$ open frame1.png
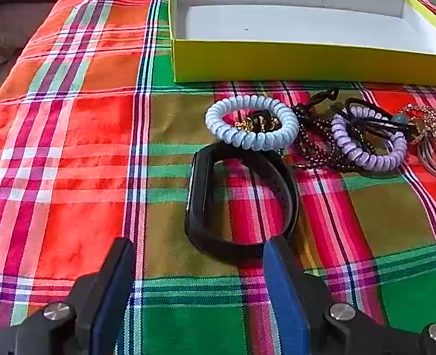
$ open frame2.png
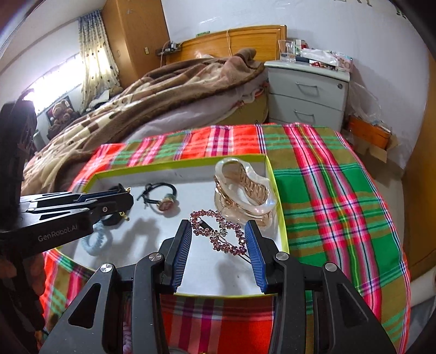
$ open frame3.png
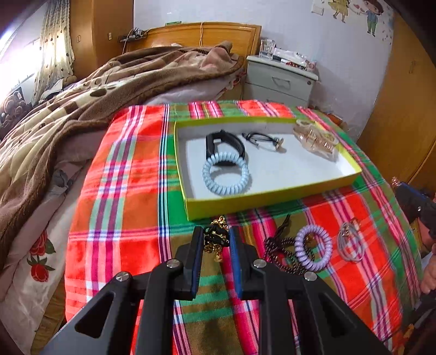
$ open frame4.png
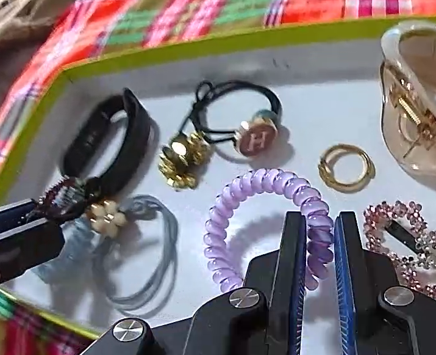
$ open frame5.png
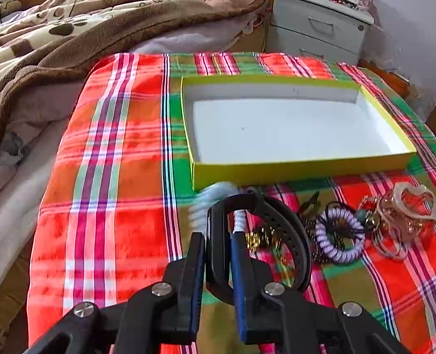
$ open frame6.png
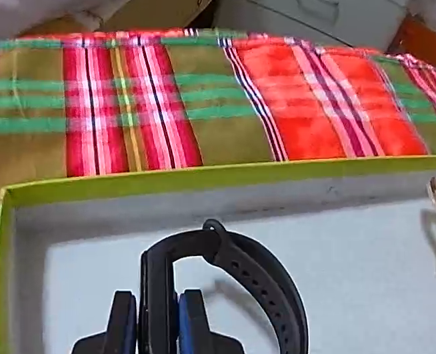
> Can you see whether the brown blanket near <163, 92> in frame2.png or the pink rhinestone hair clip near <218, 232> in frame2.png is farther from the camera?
The farther one is the brown blanket.
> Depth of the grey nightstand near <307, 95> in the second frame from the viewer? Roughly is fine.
59 cm.
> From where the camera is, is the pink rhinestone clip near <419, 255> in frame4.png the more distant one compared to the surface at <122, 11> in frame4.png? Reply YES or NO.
NO
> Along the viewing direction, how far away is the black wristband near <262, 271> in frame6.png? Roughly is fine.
Around 13 cm.
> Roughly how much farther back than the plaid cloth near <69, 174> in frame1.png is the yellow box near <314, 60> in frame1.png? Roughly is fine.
It's 5 cm deeper.
